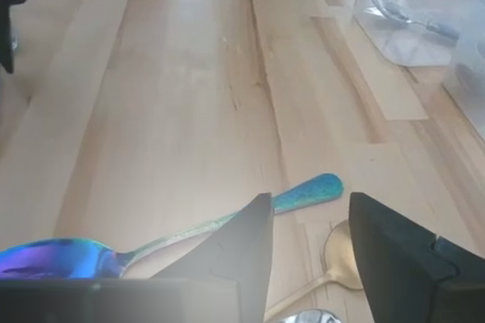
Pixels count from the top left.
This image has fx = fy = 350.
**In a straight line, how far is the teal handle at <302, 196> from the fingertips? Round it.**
12 centimetres

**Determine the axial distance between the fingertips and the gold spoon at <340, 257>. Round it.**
7 centimetres

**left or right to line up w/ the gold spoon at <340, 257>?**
right

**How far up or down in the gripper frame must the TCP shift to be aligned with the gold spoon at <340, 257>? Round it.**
down 7 centimetres

